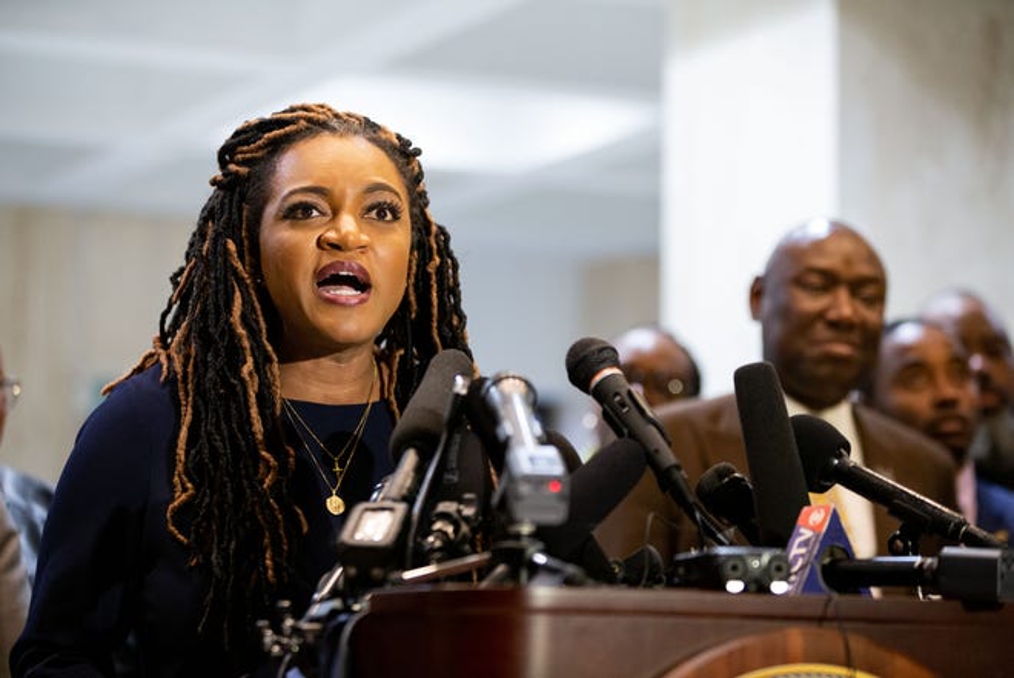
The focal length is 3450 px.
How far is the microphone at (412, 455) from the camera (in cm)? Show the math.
Opposite edges: (451, 350), (370, 582)
Real span parallel to the image plane: about 28.6 cm
Apparent span = sqrt((451 - 370)^2 + (582 - 350)^2) = 246 px
Depth = focal length * real span / apparent span = 3450 * 28.6 / 246 = 401.1 cm
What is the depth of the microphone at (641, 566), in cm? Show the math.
Opposite edges: (612, 565), (664, 565)
Real span parallel to the image plane: about 6.8 cm
Apparent span = 664 - 612 = 52 px
Depth = focal length * real span / apparent span = 3450 * 6.8 / 52 = 451.2 cm
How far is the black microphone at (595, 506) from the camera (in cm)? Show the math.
Opposite edges: (628, 438), (588, 576)
Real span parallel to the image plane: about 16.8 cm
Apparent span = sqrt((628 - 588)^2 + (576 - 438)^2) = 144 px
Depth = focal length * real span / apparent span = 3450 * 16.8 / 144 = 402.5 cm
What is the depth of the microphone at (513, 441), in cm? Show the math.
Opposite edges: (495, 375), (549, 526)
Real span parallel to the image plane: about 16.7 cm
Apparent span = sqrt((549 - 495)^2 + (526 - 375)^2) = 160 px
Depth = focal length * real span / apparent span = 3450 * 16.7 / 160 = 360.1 cm
